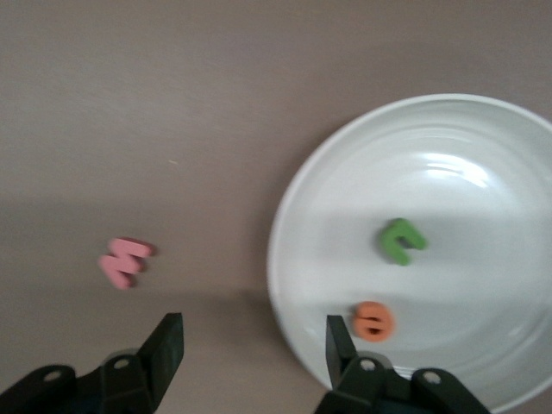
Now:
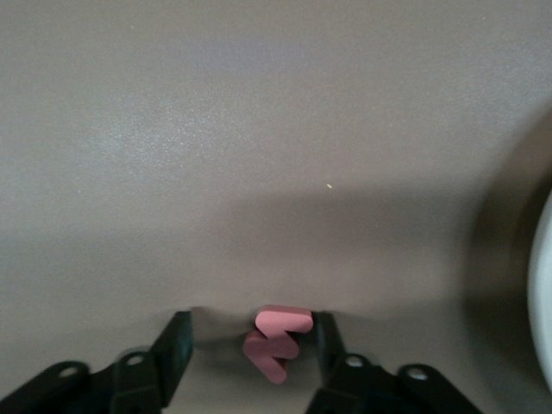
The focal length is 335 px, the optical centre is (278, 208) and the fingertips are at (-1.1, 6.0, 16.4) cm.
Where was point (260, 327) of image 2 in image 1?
[110, 249]
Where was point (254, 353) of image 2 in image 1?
[104, 265]
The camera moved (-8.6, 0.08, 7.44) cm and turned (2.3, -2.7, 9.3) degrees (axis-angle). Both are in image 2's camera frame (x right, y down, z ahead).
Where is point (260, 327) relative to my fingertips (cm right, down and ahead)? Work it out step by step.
In image 1: (110, 249)
Lens distortion: small
Without the rotation = (110, 249) rotated by (-2.3, 2.7, -9.3) degrees = (138, 287)
Disparity in x = 138 - 260 = -122 px
Pixels from centre = 138 - 278 = -140 px
Depth = (focal length * move right - pixels from centre * move ahead) / disparity = (335 * (-8.6) - (-140) * 7.44) / (-122) = (-2881 - (-1041.6)) / (-122) = -1839.4 / (-122) = 15.1 cm
Right of the camera = (x - centre x) * depth / focal length = (260 - 278) * 15.1 / 335 = -0.8 cm
Down from the camera = (y - centre y) * depth / focal length = (327 - 208) * 15.1 / 335 = 5.4 cm
Offset = (right, down, depth) - fingertips = (-0.8, 5.4, 15.1) - (-1.1, 6.0, 16.4) = (0.3, -0.6, -1.3) cm
Would the fingertips close on that exact spot? yes
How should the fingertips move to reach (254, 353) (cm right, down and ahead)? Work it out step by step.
In image 1: (104, 265)
Lens distortion: small
Without the rotation = (104, 265) rotated by (-2.3, 2.7, -9.3) degrees = (134, 303)
Disparity in x = 134 - 254 = -120 px
Pixels from centre = 134 - 278 = -144 px
Depth = (focal length * move right - pixels from centre * move ahead) / disparity = (335 * (-8.6) - (-144) * 7.44) / (-120) = (-2881 - (-1071.36)) / (-120) = -1809.64 / (-120) = 15.1 cm
Right of the camera = (x - centre x) * depth / focal length = (254 - 278) * 15.1 / 335 = -1.1 cm
Down from the camera = (y - centre y) * depth / focal length = (353 - 208) * 15.1 / 335 = 6.5 cm
Offset = (right, down, depth) - fingertips = (-1.1, 6.5, 15.1) - (-1.1, 6.0, 16.4) = (0.0, 0.5, -1.3) cm
Would the fingertips close on that exact spot? yes
